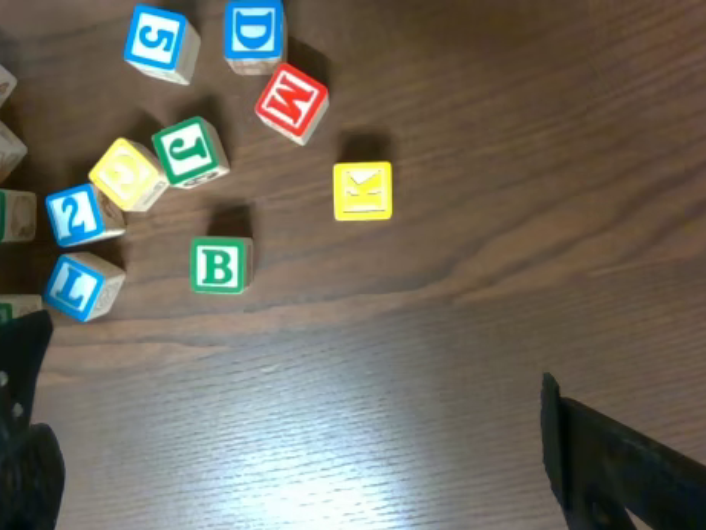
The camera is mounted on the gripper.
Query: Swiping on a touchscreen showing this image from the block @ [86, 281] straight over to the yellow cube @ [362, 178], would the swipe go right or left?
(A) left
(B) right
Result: (B) right
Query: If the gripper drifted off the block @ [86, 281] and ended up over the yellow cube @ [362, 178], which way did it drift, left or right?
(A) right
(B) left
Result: (A) right
